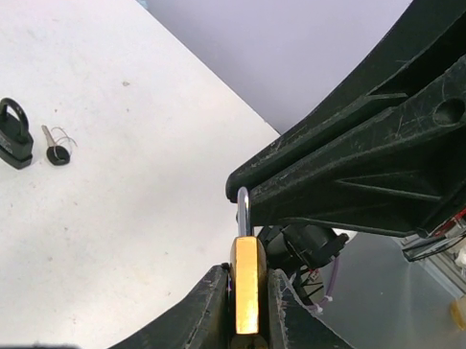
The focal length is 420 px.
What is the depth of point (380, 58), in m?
0.139
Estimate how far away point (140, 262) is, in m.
0.540
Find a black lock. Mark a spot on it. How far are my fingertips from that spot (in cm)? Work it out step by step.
Where the fingertips would meet: pixel (250, 275), depth ≈ 14.9 cm
Black lock: pixel (8, 131), depth ≈ 46.7 cm
Ahead = object depth - fingertip depth = 46.7 - 14.9 = 31.8 cm
Right of the fingertips ≈ -28.6 cm
Down from the fingertips ≈ -12.7 cm
Total distance = √(ahead² + right² + down²) = √(31.8² + (-28.6)² + (-12.7)²) = 44.6 cm
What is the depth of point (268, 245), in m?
0.621
